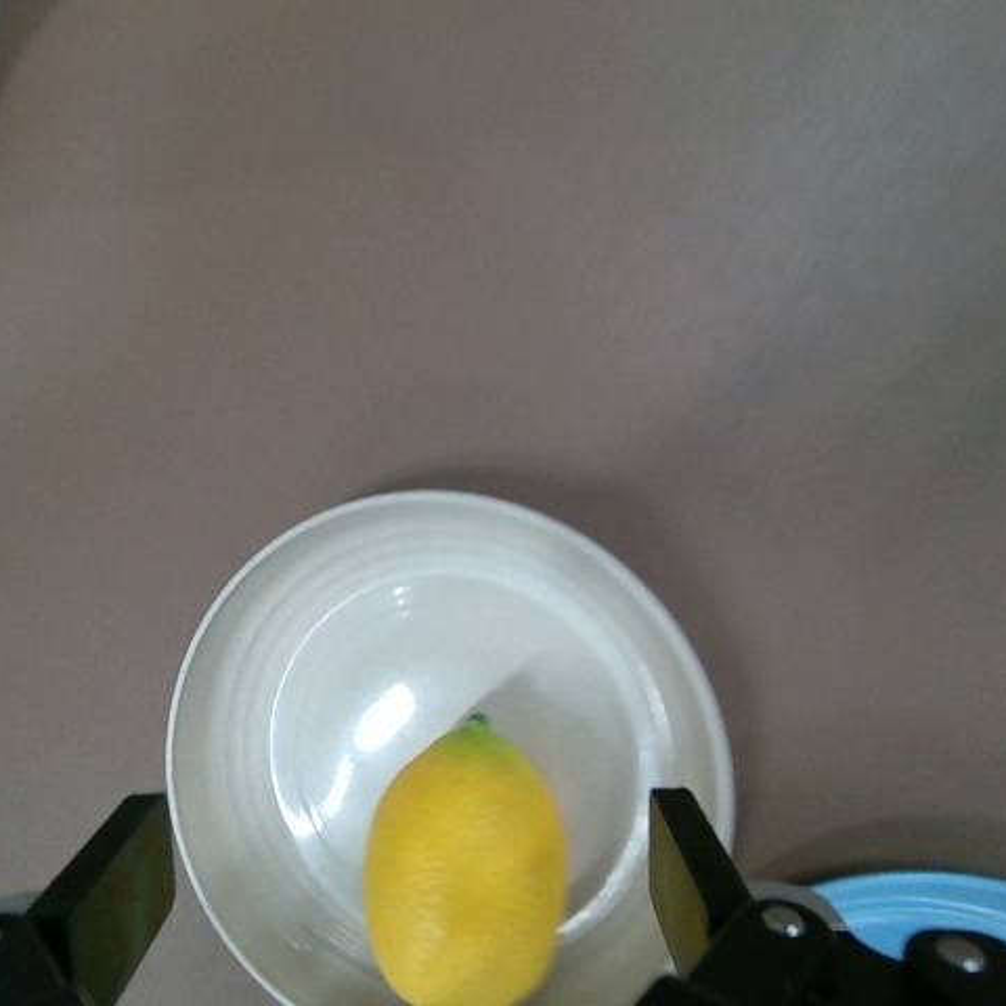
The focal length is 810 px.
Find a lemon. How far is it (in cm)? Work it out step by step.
Position in the image: (466, 849)
Endpoints: (367, 861), (566, 861)
Span in the image = 566 − 367 = 199 px
Real span ≈ 5.8 cm
Distance = focal length × real span ÷ span in the image = 810 × 5.8 ÷ 199 = 23.6 cm
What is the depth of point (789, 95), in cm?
25.0
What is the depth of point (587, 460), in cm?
26.9
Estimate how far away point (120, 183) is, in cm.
30.8
